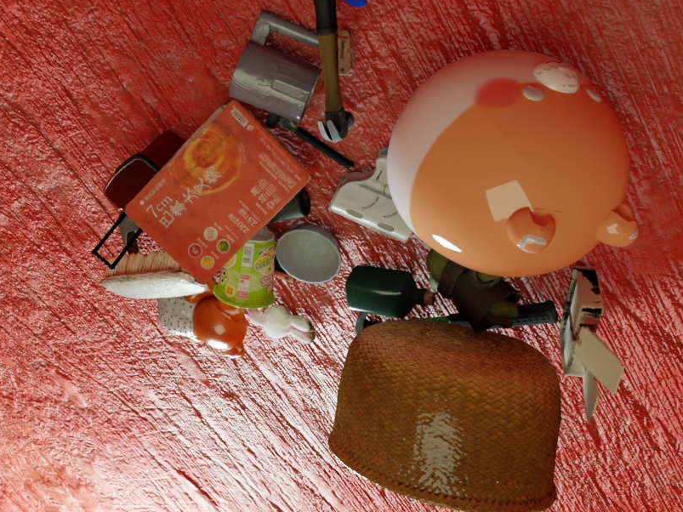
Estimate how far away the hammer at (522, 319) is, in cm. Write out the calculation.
Edges: (354, 326), (557, 312)
Physical span across the line of sight ≈ 32.1 cm
Span in the image = √((557 − 354)² + (326 − 312)²) = 203 px
Focal length ≈ 780 px
Distance = focal length × physical span / span in the image = 780 × 32.1 / 203 = 123.3 cm
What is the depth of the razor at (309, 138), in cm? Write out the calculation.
Edges: (267, 117), (354, 163)
Physical span across the line of sight ≈ 14.2 cm
Span in the image = √((354 − 267)² + (163 − 117)²) = 98 px
Distance = focal length × physical span / span in the image = 780 × 14.2 / 98 = 113.0 cm
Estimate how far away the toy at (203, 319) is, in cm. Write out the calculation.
Edges: (158, 301), (246, 332)
Physical span across the line of sight ≈ 16.4 cm
Span in the image = √((246 − 158)² + (332 − 301)²) = 93 px
Distance = focal length × physical span / span in the image = 780 × 16.4 / 93 = 137.5 cm
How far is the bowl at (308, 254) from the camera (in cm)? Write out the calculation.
Edges: (275, 253), (340, 253)
Physical span across the line of sight ≈ 10.3 cm
Span in the image = 340 − 275 = 65 px
Distance = focal length × physical span / span in the image = 780 × 10.3 / 65 = 123.6 cm
